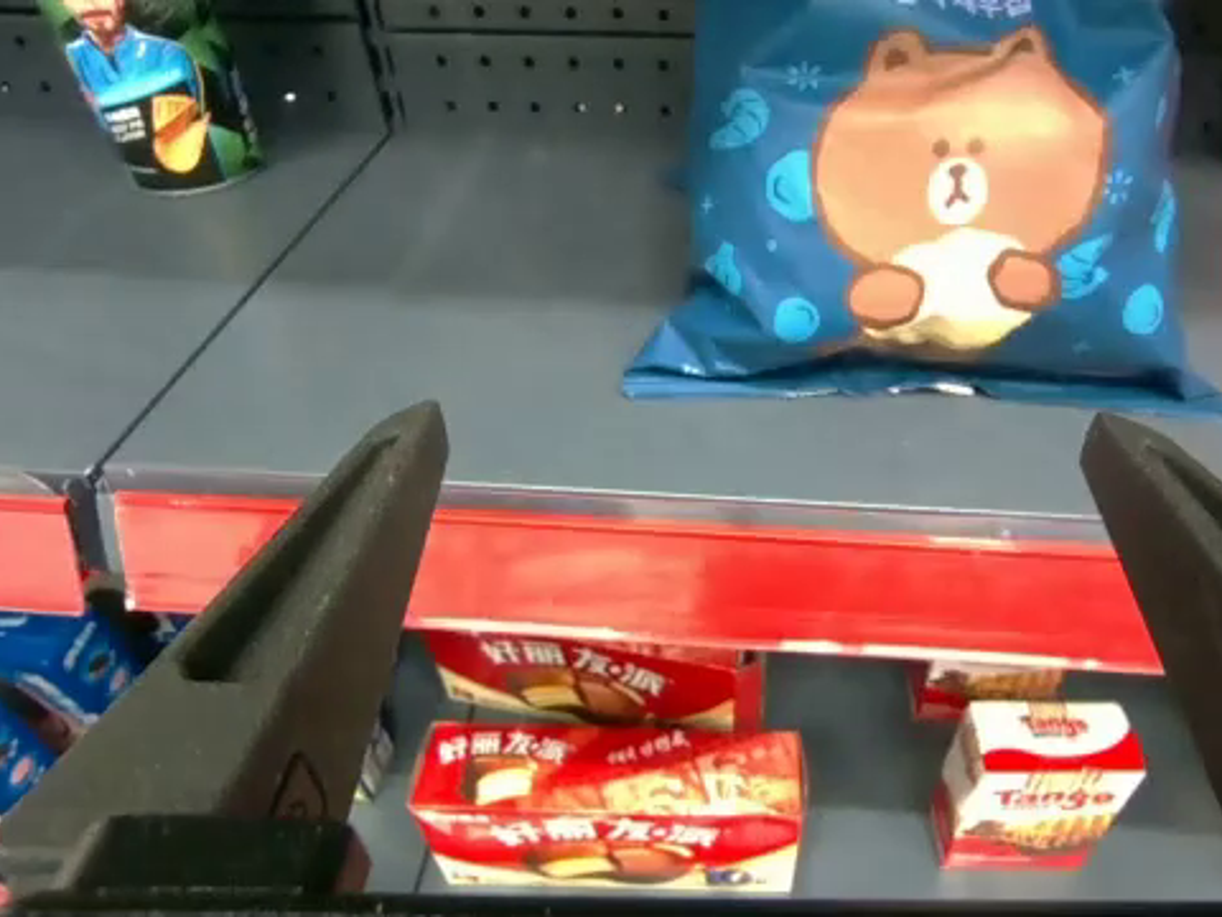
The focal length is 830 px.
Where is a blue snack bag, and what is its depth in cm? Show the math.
Position in the image: (922, 207)
Endpoints: (689, 193), (1175, 208)
Size in the image = √((1175 - 689)² + (208 - 193)²) = 486 px
Physical size ≈ 16.0 cm
Depth = focal length · physical size / size in the image = 830 · 16.0 / 486 = 27.3 cm
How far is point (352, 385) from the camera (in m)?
0.305
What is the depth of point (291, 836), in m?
0.061
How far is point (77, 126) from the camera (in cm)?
47.3
